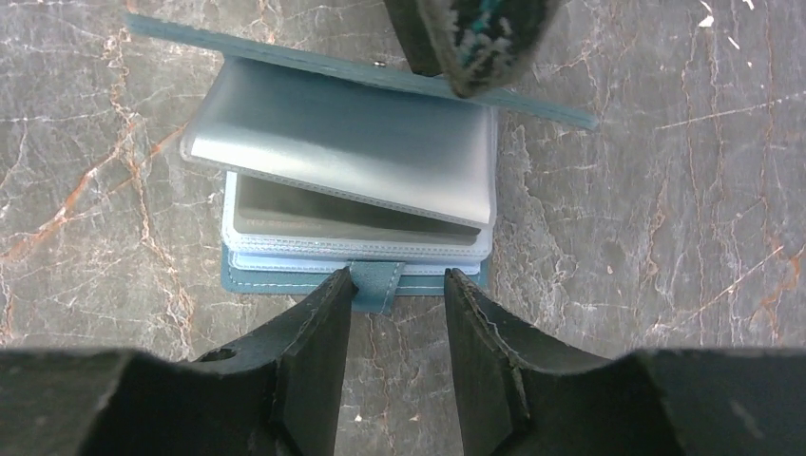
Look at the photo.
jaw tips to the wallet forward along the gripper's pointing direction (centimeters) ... 1
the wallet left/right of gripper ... left
